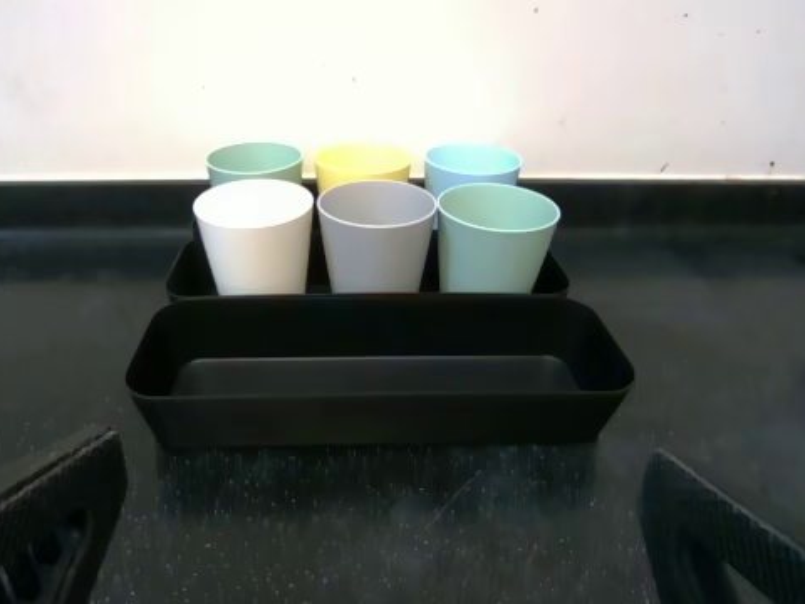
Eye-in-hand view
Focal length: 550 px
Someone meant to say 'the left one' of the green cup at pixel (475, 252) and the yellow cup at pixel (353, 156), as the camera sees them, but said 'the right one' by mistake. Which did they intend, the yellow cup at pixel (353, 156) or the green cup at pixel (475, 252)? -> the yellow cup
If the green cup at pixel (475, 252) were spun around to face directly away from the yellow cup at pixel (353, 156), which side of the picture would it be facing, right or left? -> right
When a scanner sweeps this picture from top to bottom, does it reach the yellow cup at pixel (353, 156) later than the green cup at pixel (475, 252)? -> no
